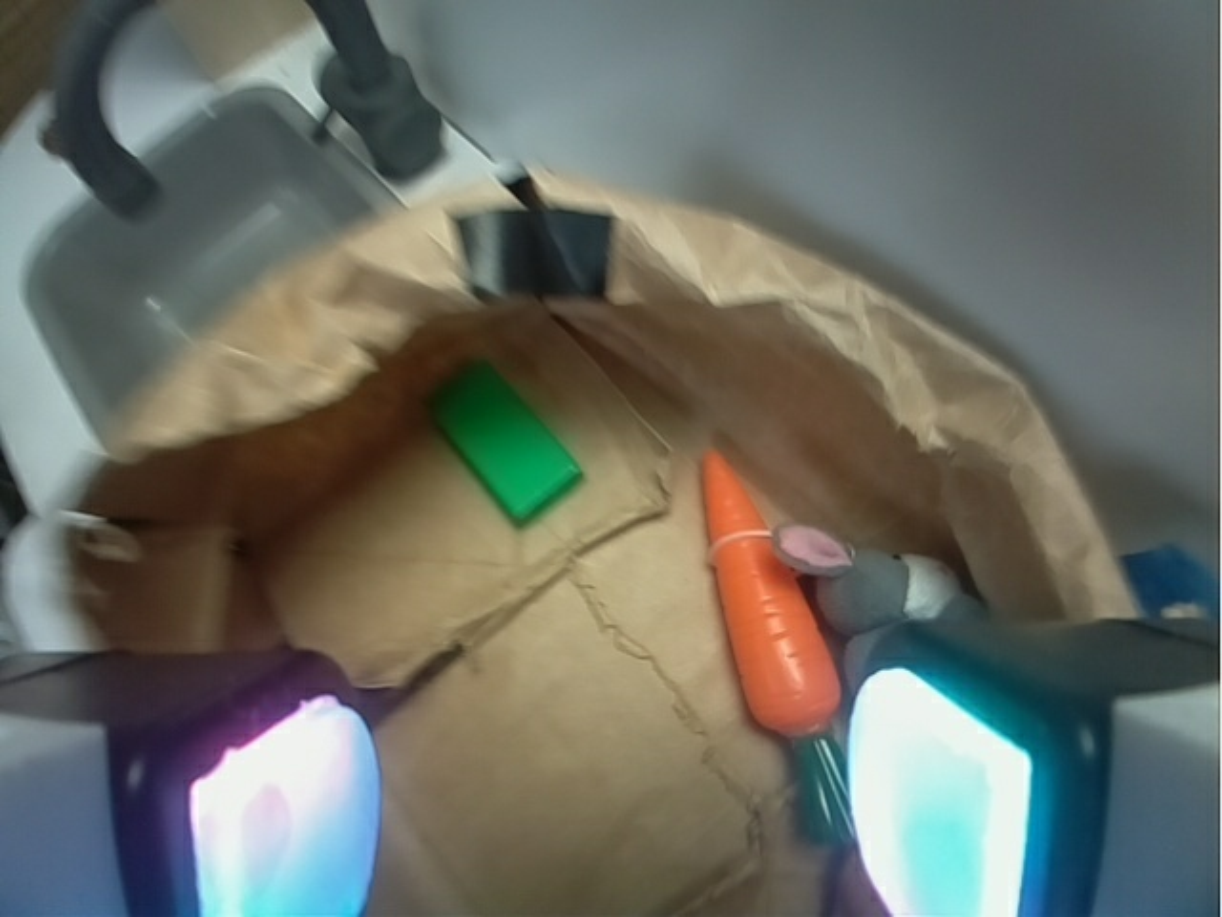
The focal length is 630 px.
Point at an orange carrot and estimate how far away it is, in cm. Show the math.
Pixel: (764, 612)
Edges: (722, 458), (805, 734)
Apparent size = √((805 − 722)² + (734 − 458)²) = 288 px
Actual size ≈ 9.3 cm
Distance from the camera = focal length × actual size ÷ apparent size = 630 × 9.3 ÷ 288 = 20.3 cm
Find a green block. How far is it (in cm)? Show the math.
Pixel: (503, 442)
Edges: (470, 470), (536, 415)
Apparent size = √((536 − 470)² + (470 − 415)²) = 86 px
Actual size ≈ 3.1 cm
Distance from the camera = focal length × actual size ÷ apparent size = 630 × 3.1 ÷ 86 = 22.7 cm
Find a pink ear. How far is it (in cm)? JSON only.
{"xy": [812, 549], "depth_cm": 17.8}
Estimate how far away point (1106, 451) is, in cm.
13.3
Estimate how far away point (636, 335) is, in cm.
23.9
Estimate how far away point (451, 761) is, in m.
0.20
